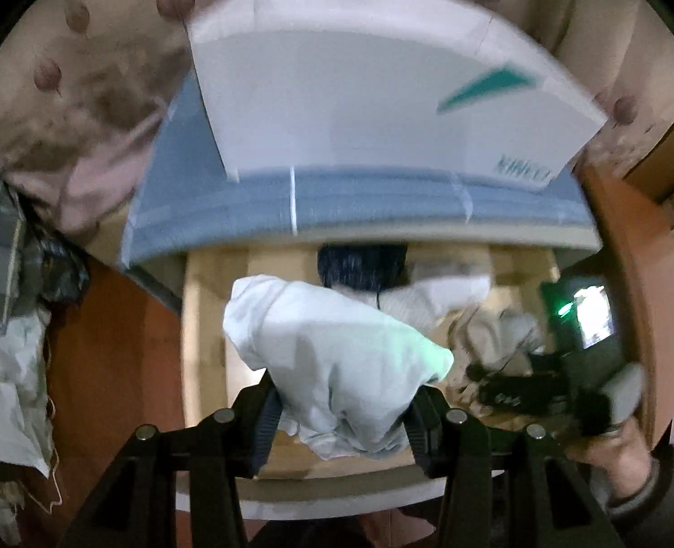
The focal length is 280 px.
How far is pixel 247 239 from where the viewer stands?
16.5 centimetres

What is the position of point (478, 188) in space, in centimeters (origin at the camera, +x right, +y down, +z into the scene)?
(10.9, -6.7, 18.9)

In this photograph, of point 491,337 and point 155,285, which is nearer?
point 155,285

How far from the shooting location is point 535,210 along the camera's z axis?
193 mm

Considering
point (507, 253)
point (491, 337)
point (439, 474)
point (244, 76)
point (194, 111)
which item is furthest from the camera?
point (507, 253)

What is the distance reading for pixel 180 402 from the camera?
0.495 meters

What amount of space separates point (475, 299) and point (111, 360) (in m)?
0.770

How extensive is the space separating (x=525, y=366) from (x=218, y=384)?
0.289 meters

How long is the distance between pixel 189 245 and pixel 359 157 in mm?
125

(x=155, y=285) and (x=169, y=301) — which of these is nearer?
(x=155, y=285)

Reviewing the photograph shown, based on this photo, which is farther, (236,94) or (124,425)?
(124,425)

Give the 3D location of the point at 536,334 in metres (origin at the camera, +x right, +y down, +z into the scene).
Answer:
(0.236, 0.068, 0.261)

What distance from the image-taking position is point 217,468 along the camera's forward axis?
52mm

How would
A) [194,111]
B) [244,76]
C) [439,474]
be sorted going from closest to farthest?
1. [439,474]
2. [244,76]
3. [194,111]

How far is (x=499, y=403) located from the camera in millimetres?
189

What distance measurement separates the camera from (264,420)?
0.262 feet

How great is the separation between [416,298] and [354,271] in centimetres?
6.9

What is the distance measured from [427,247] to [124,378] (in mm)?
704

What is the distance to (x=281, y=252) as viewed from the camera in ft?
1.006

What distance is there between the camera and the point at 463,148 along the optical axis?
0.170 metres

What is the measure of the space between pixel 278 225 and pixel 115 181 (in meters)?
0.466

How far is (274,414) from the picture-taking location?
0.092 m

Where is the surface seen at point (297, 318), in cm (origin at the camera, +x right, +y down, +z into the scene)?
(-1.4, 1.5, 9.5)
